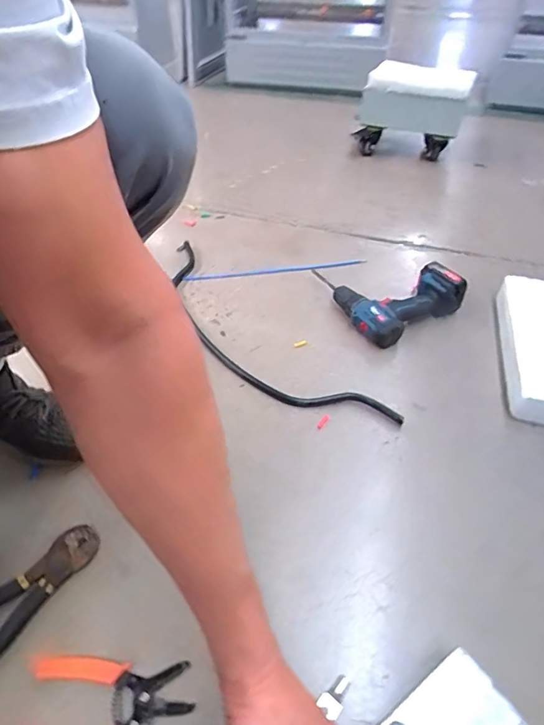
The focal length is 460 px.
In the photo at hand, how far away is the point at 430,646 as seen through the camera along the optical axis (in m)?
0.475

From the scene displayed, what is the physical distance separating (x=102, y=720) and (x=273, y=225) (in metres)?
0.989

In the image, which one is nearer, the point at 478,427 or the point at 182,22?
the point at 478,427

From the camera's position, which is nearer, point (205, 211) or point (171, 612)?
point (171, 612)

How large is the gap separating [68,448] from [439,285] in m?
0.672

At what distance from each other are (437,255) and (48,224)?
92.6cm

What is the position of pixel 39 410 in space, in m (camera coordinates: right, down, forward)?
(-0.304, 0.062, 0.597)

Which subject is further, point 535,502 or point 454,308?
point 454,308

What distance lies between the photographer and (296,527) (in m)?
0.566

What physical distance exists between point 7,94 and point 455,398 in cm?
71.4

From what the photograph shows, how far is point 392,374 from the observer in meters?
0.751

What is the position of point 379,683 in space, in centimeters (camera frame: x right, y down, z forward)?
(10.5, 31.5, 44.7)

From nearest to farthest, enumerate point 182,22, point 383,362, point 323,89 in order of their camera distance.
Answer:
point 383,362 → point 323,89 → point 182,22

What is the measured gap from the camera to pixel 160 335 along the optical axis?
0.259 m

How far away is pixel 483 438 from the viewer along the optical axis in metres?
0.699

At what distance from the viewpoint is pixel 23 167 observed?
20.3 cm

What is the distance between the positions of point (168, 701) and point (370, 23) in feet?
7.280

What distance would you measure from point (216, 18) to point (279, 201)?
140.5 centimetres

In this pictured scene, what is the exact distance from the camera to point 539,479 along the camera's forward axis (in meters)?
0.662

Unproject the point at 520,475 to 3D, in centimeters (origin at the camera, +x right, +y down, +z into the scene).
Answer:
(36.4, 16.6, 67.0)

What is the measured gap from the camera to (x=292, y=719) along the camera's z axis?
0.300 meters

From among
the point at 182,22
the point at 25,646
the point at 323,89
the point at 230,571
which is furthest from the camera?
the point at 182,22

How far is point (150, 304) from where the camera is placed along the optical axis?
10.15 inches
